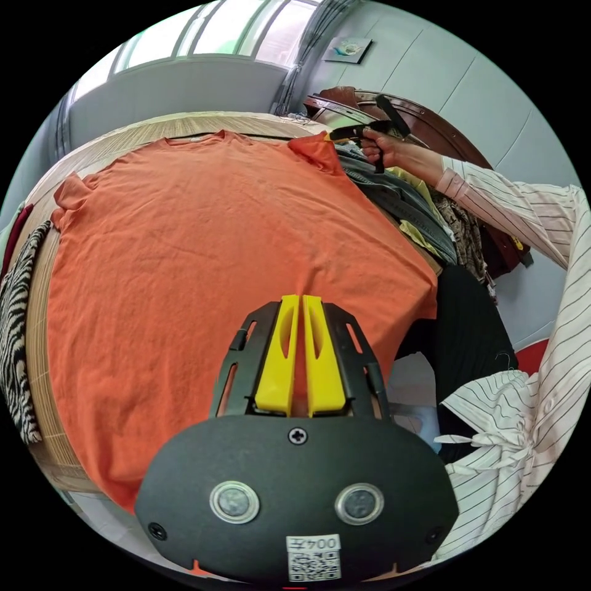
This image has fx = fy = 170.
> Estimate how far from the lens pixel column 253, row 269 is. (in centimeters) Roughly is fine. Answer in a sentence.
Pixel column 253, row 269 lies at roughly 20 centimeters from the camera.
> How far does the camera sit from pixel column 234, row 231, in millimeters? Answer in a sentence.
Relative to the camera, pixel column 234, row 231 sits at a depth of 215 millimeters.
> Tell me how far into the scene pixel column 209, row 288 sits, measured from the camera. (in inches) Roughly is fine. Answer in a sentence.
The camera is separated from pixel column 209, row 288 by 7 inches.
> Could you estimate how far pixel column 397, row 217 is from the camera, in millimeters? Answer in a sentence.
Looking through the camera, pixel column 397, row 217 is about 445 millimeters away.
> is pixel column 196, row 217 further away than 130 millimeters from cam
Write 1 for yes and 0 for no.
1
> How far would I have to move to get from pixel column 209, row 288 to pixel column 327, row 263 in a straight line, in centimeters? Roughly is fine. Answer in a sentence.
In the real scene, pixel column 209, row 288 and pixel column 327, row 263 are separated by 16 centimeters, point to point.
